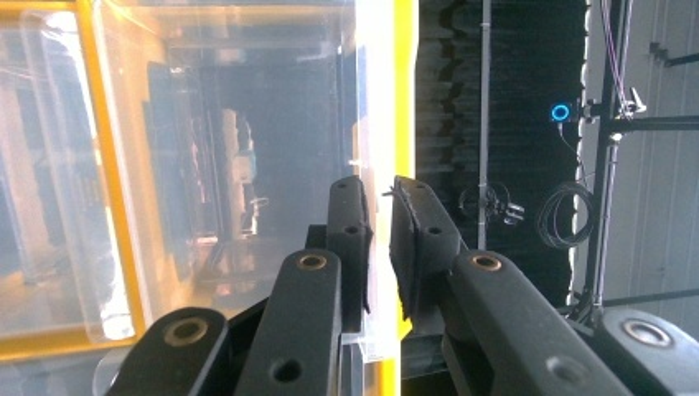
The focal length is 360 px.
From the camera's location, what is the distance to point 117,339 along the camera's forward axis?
127 millimetres

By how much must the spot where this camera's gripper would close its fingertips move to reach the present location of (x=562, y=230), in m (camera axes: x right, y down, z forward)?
(0.781, 0.113, 1.202)

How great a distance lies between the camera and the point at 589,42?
7.008 feet

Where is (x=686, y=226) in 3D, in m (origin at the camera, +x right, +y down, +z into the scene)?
(2.381, 0.206, 2.511)

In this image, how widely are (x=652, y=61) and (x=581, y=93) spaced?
2.553ft

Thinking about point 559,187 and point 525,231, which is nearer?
point 559,187

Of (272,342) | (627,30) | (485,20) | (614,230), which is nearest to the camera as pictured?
(272,342)

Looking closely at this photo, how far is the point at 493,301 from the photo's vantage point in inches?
2.53

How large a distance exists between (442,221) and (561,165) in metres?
2.337

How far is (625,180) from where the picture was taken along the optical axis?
245.2 centimetres

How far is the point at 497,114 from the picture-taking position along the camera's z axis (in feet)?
6.637

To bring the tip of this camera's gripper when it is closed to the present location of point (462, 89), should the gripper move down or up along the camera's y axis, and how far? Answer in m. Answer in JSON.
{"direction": "up", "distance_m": 0.608}

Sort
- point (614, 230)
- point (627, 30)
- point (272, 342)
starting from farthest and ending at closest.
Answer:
point (614, 230) > point (627, 30) > point (272, 342)

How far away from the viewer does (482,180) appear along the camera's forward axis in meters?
2.002

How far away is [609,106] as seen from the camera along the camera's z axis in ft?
3.886

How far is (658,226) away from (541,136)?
4.174 ft

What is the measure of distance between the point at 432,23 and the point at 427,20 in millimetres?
33

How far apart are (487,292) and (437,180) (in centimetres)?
199.8

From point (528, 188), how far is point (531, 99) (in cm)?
51.4

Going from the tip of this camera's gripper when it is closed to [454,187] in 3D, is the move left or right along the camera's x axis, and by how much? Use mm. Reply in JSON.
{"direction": "right", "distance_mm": 582}

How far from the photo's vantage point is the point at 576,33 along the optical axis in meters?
2.107

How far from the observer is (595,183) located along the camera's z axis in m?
1.230

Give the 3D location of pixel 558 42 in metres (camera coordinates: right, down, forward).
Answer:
(1.228, -0.913, 2.087)

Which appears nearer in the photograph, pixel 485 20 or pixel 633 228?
pixel 485 20

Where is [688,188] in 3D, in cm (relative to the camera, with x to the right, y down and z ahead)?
(238.3, -6.1, 250.0)

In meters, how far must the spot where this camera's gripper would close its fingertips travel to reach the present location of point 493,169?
2.083

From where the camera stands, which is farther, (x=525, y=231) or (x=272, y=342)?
(x=525, y=231)
